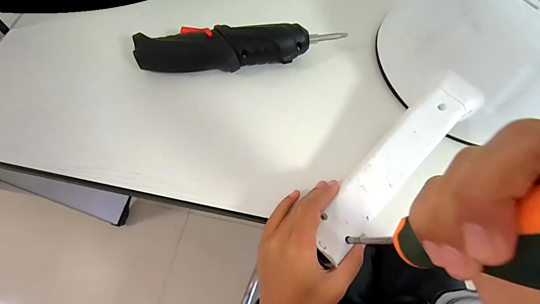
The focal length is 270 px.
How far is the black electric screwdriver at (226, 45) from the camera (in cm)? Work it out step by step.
Edges: (133, 41), (345, 37)
Physical size across the line of sight ≈ 24.4 cm
Apparent size = √((345 − 133)² + (41 − 37)²) = 212 px
Depth = focal length × physical size ÷ apparent size = 270 × 24.4 ÷ 212 = 31.1 cm
